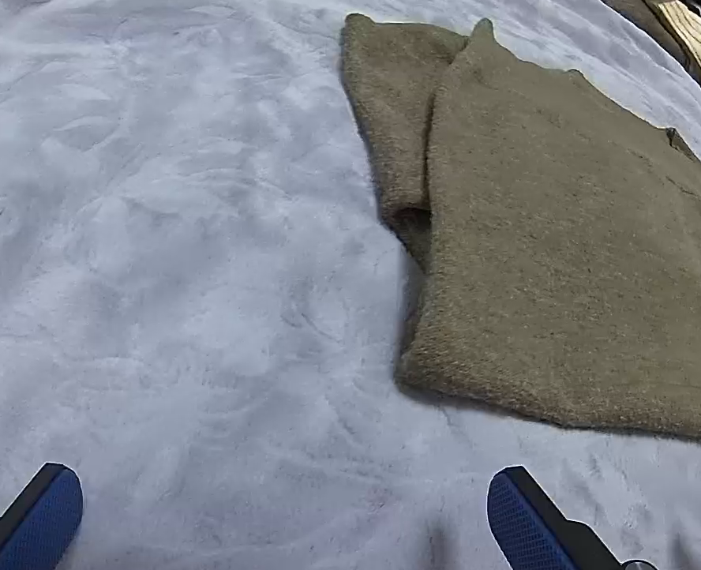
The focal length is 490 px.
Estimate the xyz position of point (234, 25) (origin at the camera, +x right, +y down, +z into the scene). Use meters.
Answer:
(-0.063, -0.155, 0.255)

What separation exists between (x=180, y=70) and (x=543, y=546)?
248mm

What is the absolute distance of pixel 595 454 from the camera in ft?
0.536

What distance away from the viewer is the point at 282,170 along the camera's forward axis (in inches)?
7.89

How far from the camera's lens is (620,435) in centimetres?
17.3

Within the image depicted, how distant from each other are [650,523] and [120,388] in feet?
0.661

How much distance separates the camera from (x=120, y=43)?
0.228 m

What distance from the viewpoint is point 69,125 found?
18.2 cm

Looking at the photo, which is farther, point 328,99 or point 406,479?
point 328,99

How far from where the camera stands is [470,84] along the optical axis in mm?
287

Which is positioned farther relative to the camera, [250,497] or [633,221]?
[633,221]

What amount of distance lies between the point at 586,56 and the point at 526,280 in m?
0.348

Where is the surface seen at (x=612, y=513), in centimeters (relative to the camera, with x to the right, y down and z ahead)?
(10.2, 8.1, 15.0)

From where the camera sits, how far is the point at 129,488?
0.111 m

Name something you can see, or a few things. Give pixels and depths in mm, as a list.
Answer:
- lilac bed blanket (41, 183): 161 mm

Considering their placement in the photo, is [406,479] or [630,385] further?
[630,385]

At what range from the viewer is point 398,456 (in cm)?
14.2

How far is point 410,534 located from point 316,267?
9.7cm
